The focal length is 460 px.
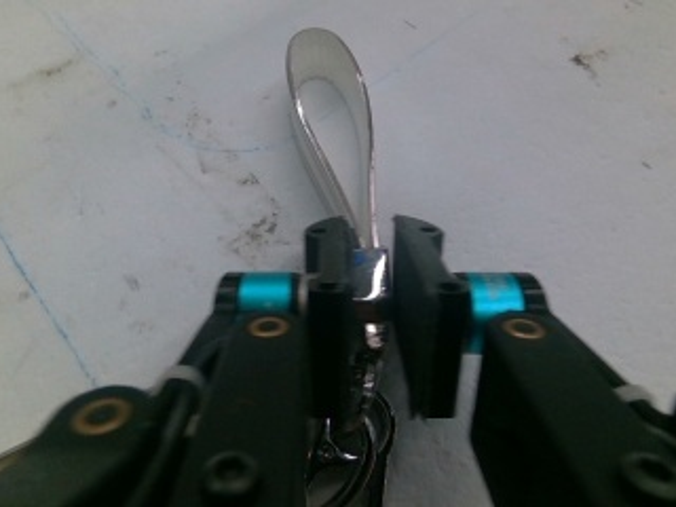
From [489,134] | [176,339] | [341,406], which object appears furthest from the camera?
[489,134]

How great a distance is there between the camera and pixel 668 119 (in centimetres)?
13.9

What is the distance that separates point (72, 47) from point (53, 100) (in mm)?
26

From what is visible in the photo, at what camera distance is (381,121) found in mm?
140

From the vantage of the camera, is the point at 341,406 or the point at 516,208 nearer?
the point at 341,406

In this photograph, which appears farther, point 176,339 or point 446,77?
point 446,77

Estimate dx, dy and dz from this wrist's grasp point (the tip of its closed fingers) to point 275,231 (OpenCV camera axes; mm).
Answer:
(-24, -13, 8)

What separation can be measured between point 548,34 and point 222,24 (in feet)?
0.373

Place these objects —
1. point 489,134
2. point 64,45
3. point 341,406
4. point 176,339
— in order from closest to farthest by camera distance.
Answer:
point 341,406 → point 176,339 → point 489,134 → point 64,45

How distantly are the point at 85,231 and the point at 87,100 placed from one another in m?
0.051

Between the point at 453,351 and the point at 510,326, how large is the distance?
0.034 ft

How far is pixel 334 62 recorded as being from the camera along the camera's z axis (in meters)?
0.143

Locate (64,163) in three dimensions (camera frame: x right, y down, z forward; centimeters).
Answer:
(-8.1, -2.7, 13.4)

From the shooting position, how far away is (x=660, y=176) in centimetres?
12.9

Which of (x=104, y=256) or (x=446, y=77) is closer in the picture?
(x=104, y=256)

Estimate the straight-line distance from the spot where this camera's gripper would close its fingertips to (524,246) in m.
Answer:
0.042

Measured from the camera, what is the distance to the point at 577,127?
137 mm

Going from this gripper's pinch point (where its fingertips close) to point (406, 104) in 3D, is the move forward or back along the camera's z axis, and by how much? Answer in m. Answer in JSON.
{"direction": "forward", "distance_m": 0.029}

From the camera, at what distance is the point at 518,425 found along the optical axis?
0.202 ft

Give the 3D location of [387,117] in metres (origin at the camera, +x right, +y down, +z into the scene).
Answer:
(0.015, -0.042, 0.140)

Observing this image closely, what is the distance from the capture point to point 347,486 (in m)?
0.080

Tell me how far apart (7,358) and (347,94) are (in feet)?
0.381

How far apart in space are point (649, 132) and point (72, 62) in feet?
0.614

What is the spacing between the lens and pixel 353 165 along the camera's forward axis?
132 mm

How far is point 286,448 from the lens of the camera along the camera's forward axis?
0.167 ft

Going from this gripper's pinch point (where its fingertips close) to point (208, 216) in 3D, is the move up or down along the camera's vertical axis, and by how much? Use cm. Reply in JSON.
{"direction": "up", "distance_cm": 1.8}

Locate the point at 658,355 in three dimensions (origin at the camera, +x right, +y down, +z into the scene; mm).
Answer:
(73, 23, 105)
